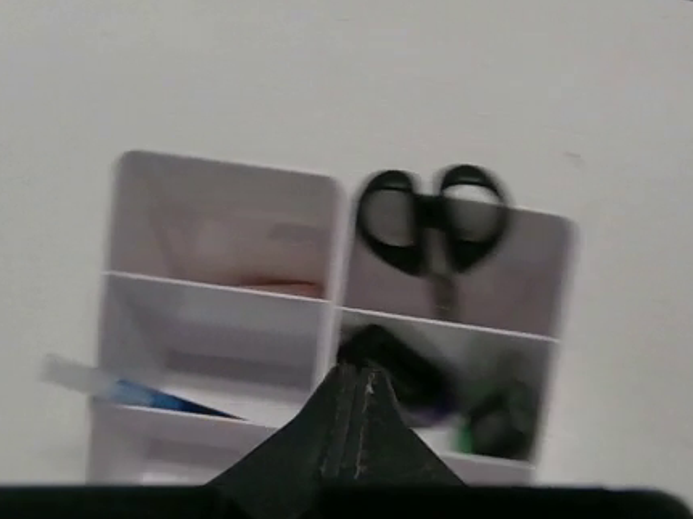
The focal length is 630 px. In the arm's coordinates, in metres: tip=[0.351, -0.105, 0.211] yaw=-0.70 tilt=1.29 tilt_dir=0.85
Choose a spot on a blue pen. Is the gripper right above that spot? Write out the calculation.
Blue pen: pixel (92, 384)
Spot straight below the gripper: (338, 494)
Error right in the picture ≈ -0.103 m
Error up in the picture ≈ 0.028 m
Picture right, in the arm's axes = (cos(yaw), sin(yaw)) = (cos(-0.70), sin(-0.70)) = (0.765, -0.644)
Picture up, in the arm's axes = (-sin(yaw), cos(yaw)) = (0.644, 0.765)
Move = error right × picture right + error up × picture up = -0.103 × (0.765, -0.644) + 0.028 × (0.644, 0.765) = (-0.061, 0.088) m
Target = tip + move = (0.351, -0.105) + (-0.061, 0.088) = (0.290, -0.017) m
Length of the move = √((-0.061)² + 0.088²) = 0.107 m
Lined up (within 0.02 m)? 0.107 ≥ 0.02, so no
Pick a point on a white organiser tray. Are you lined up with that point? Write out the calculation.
White organiser tray: pixel (206, 232)
Spot straight below the gripper: (338, 494)
Error right in the picture ≈ -0.072 m
Error up in the picture ≈ 0.115 m
Picture right, in the arm's axes = (cos(yaw), sin(yaw)) = (cos(-0.70), sin(-0.70)) = (0.765, -0.644)
Picture up, in the arm's axes = (-sin(yaw), cos(yaw)) = (0.644, 0.765)
Move = error right × picture right + error up × picture up = -0.072 × (0.765, -0.644) + 0.115 × (0.644, 0.765) = (0.019, 0.134) m
Target = tip + move = (0.351, -0.105) + (0.019, 0.134) = (0.370, 0.029) m
Length of the move = √(0.019² + 0.134²) = 0.135 m
Lined up (within 0.02 m)? 0.135 ≥ 0.02, so no
